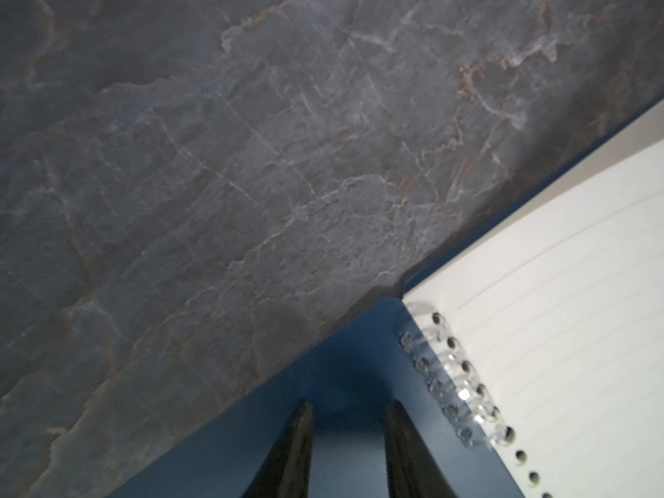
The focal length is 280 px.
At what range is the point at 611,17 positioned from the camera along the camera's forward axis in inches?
3.64

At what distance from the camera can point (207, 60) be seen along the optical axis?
0.091 m

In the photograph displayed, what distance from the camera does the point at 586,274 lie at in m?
0.096

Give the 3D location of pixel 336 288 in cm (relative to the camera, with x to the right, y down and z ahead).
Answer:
(0.2, 1.3, 9.6)

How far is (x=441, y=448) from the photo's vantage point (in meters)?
0.099

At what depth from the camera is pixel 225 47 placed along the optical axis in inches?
3.58

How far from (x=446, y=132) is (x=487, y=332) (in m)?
0.068

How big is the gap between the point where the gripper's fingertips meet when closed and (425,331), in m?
0.036

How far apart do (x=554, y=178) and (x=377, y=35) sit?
0.078 m

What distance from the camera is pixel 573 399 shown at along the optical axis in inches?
3.89

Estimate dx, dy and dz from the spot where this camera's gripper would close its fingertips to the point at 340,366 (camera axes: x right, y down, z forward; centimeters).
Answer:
(-0.4, -1.3, 0.2)

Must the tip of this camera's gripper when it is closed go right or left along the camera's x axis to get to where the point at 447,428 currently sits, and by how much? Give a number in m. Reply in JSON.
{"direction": "right", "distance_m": 0.036}

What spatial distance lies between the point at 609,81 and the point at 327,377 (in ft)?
0.464

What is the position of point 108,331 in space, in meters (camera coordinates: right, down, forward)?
(-0.071, 0.025, 0.095)

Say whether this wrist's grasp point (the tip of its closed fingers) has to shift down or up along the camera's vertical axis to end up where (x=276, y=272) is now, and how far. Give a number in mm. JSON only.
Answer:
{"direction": "up", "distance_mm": 44}

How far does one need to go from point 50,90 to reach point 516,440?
0.626 feet

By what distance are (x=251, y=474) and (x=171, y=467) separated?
0.087 feet

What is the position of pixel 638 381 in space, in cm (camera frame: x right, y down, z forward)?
(11.9, 4.8, 9.9)

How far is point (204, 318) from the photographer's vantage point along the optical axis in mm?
95

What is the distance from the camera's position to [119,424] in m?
0.096

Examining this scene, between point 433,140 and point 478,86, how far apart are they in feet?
0.077

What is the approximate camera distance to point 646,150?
9.5cm
